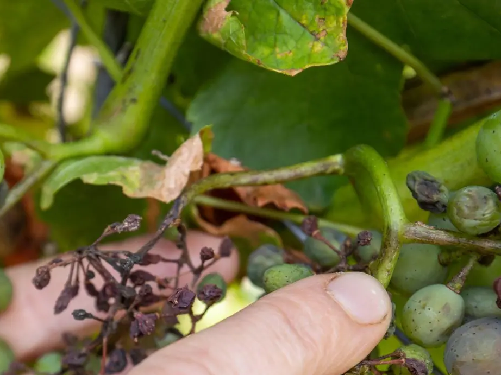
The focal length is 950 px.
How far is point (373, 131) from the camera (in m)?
0.241
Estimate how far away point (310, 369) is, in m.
0.178
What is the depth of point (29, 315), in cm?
25.8
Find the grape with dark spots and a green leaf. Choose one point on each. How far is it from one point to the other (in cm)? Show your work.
Grape with dark spots: at (486, 353), depth ~ 16.7 cm
Green leaf: at (305, 114), depth ~ 24.2 cm
Difference in the image plane ~ 6.1 cm
Depth difference = 24.2 - 16.7 = 7.5 cm
Total distance = sqrt(difference in the image plane**2 + depth difference**2) = sqrt(6.1**2 + 7.5**2) = 9.7 cm
